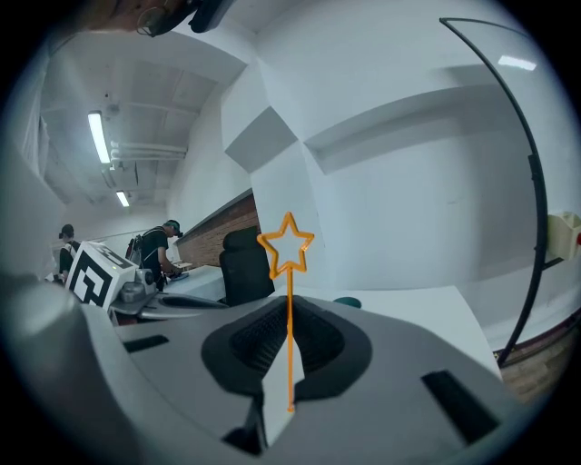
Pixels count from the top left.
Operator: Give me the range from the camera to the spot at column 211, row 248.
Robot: ~187.8 centimetres.
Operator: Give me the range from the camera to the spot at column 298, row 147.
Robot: ~58.5 centimetres.
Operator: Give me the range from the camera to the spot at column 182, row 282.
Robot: ~116.4 centimetres.
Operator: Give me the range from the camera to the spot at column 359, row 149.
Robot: ~58.0 centimetres.
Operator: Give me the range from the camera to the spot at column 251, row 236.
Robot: ~99.9 centimetres.
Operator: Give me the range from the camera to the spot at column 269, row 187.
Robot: ~73.4 centimetres.
